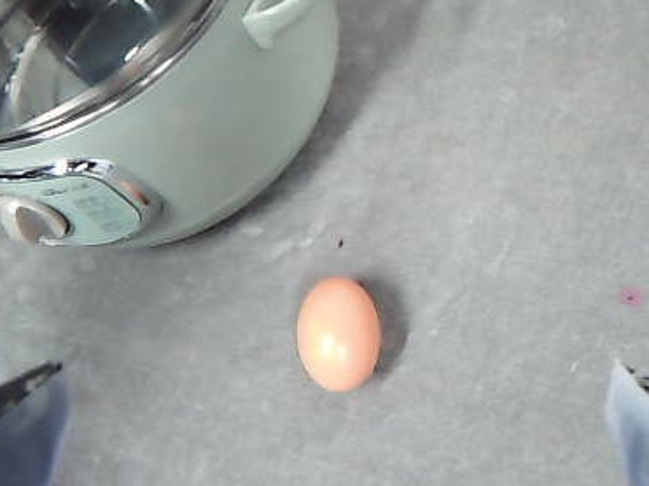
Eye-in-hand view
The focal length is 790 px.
Input: Would the robot find the egg located at 336,326 narrow enough for its fingers, which open to 0.08 m? Yes or no?
Output: Yes
Input: For the egg located at 336,326, the stationary target, which direction must the knob located at 30,221 be moved horizontally in the image?
Output: right
Input: The egg located at 336,326 is fixed in place; which horizontal direction should the lid located at 11,28 be shifted to reach it?
Output: right
Input: With respect to the knob located at 30,221, does the egg located at 336,326 appear down or up in the frame?
Output: down
